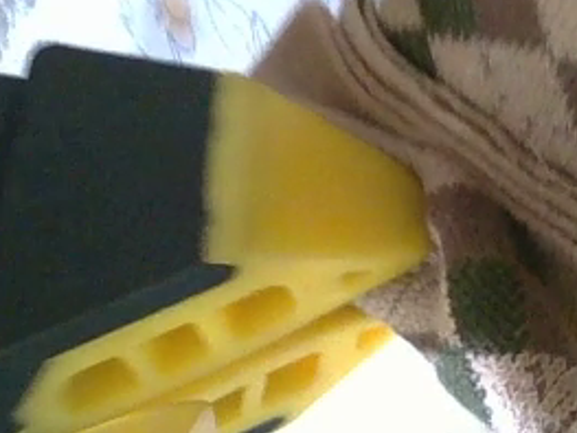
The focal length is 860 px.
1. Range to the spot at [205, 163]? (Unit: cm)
That's 12.1cm.
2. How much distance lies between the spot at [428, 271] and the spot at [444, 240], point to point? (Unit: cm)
approx 0.6cm
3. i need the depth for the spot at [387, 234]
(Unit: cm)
It's roughly 12.9cm from the lens.
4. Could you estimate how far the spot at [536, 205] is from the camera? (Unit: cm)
Roughly 12.4cm from the viewpoint.
